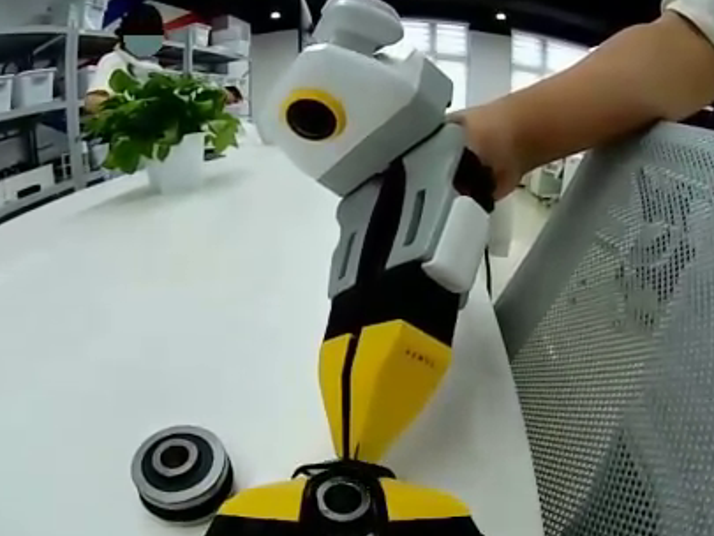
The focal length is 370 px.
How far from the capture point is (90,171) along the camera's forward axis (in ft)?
6.66

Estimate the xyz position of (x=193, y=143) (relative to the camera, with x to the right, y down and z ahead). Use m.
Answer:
(-0.363, -0.287, 0.749)

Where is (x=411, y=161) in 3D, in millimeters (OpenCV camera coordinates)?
(24, -49, 163)

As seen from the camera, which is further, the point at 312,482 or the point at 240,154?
the point at 240,154

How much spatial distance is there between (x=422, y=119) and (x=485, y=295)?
19.5cm

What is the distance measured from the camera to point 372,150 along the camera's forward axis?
0.16m

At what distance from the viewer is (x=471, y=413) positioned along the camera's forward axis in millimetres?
177

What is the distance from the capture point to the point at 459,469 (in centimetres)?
14.4

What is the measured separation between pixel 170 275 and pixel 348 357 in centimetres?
26.1

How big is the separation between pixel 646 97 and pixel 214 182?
2.758 feet

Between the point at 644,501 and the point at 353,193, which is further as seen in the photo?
the point at 353,193

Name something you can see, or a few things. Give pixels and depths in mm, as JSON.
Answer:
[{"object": "small metal wheel", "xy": [342, 512], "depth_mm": 106}, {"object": "potted plant", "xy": [156, 122], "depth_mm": 667}]

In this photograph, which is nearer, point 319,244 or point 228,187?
point 319,244

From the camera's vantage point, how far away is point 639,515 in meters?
0.10

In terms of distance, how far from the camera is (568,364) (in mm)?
202

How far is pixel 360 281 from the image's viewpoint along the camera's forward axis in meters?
0.15

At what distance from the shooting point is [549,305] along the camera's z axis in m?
0.25

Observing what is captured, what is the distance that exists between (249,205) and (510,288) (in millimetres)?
443
